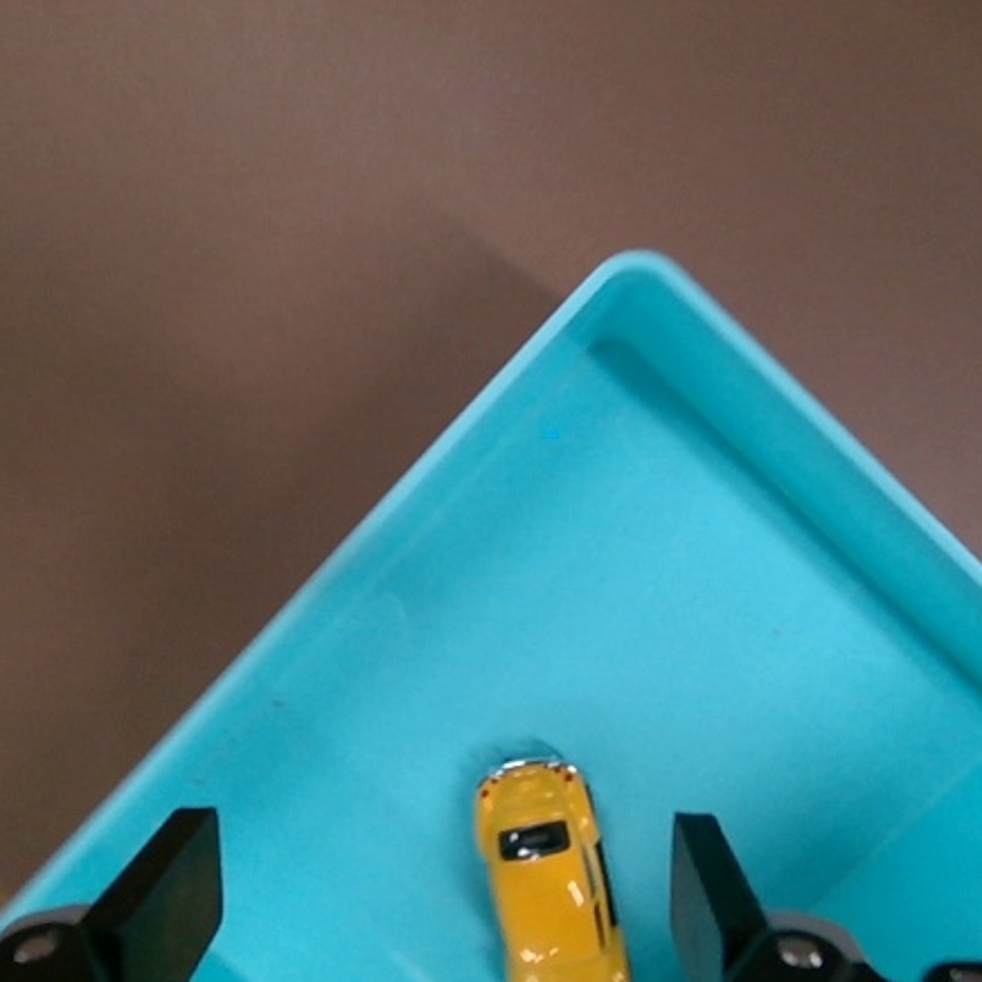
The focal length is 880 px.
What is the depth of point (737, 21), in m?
0.310
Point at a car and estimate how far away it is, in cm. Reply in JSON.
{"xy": [550, 886], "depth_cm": 30.1}
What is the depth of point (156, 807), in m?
0.318
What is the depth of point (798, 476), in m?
0.284
